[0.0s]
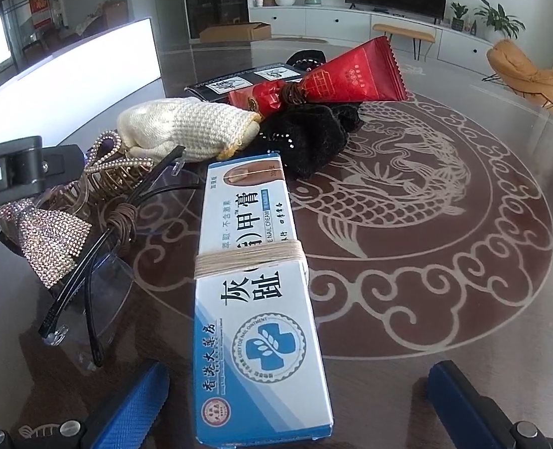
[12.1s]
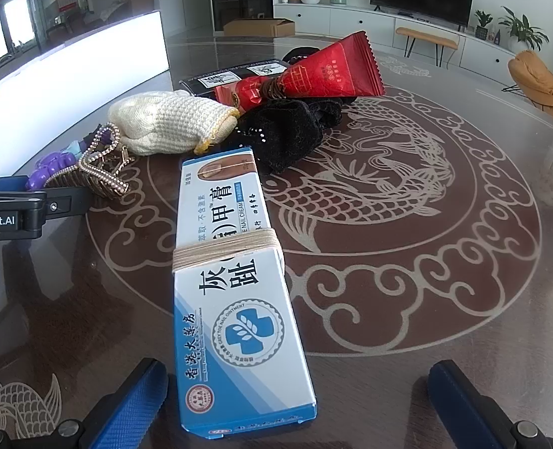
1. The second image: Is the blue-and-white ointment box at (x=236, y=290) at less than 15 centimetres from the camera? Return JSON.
{"answer": true}
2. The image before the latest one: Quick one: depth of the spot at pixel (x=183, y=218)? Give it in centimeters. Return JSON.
{"answer_cm": 17.7}
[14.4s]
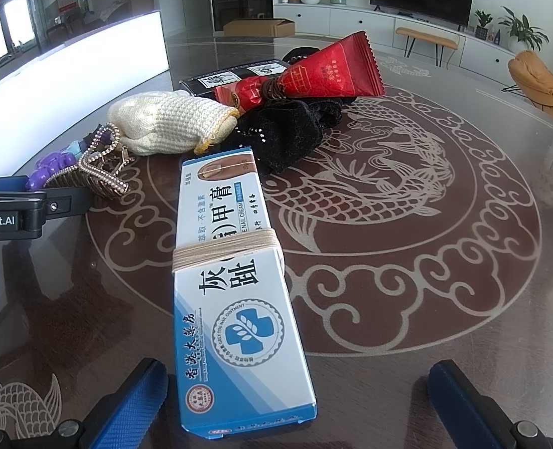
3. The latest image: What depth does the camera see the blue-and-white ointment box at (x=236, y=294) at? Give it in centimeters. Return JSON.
{"answer_cm": 10.5}
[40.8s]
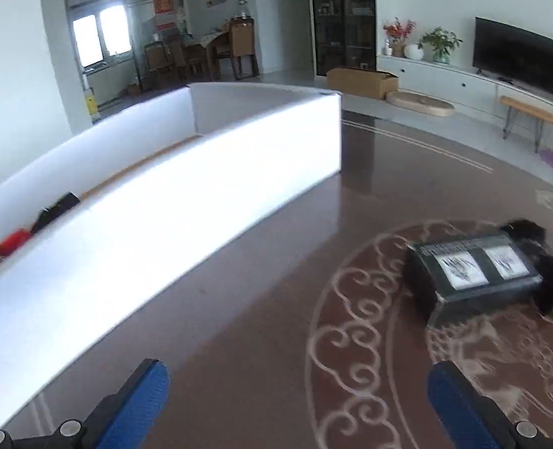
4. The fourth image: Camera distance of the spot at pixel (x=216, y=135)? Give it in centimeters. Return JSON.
{"answer_cm": 24.8}
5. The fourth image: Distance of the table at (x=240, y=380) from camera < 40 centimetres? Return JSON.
{"answer": true}
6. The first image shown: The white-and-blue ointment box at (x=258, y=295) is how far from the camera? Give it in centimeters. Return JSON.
{"answer_cm": 10.6}
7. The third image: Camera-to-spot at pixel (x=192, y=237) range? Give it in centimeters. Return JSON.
{"answer_cm": 12.8}
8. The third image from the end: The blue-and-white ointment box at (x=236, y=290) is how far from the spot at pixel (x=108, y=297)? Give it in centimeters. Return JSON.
{"answer_cm": 8.0}
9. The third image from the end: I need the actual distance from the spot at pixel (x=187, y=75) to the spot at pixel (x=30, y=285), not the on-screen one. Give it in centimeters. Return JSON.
{"answer_cm": 34.0}
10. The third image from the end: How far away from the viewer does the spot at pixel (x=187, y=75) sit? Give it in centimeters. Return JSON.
{"answer_cm": 38.4}
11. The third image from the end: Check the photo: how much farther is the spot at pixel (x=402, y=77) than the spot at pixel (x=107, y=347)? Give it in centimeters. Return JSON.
{"answer_cm": 23.9}
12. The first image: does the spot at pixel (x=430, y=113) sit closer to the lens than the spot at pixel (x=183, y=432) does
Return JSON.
{"answer": false}
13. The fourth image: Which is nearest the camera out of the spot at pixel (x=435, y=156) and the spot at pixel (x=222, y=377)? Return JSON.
{"answer": "spot at pixel (x=222, y=377)"}
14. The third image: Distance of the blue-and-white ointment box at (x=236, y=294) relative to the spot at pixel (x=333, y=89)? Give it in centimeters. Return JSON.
{"answer_cm": 14.4}
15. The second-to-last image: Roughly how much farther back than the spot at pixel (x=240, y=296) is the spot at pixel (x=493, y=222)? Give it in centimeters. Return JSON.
{"answer_cm": 5.9}
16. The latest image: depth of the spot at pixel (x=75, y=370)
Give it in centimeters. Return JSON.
{"answer_cm": 19.2}
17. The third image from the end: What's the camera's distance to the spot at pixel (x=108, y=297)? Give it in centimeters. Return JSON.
{"answer_cm": 13.8}
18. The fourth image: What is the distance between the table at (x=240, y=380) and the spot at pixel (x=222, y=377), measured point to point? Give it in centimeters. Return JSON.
{"answer_cm": 1.3}
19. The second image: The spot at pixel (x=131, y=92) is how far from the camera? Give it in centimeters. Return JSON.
{"answer_cm": 36.7}
